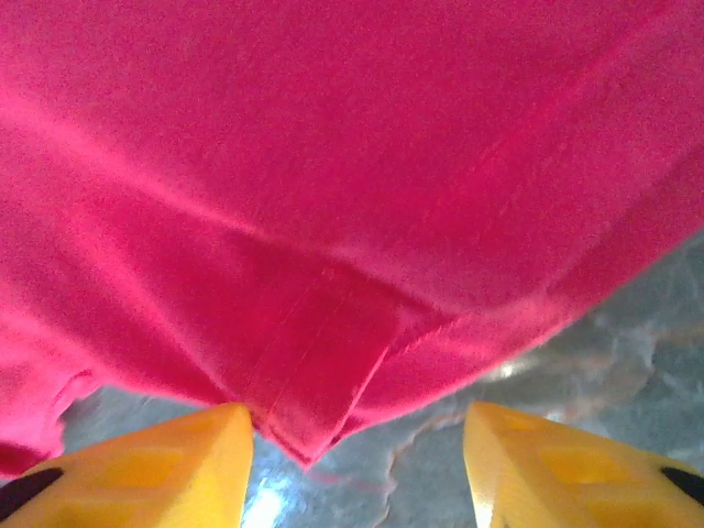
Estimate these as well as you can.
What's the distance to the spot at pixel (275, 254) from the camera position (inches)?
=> 3.3 inches.
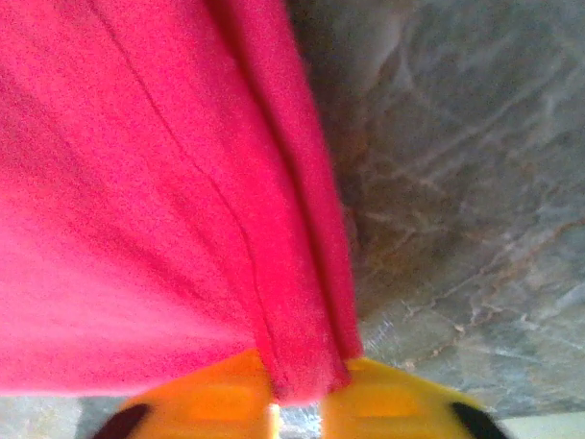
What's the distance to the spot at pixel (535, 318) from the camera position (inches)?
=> 2.7 inches.
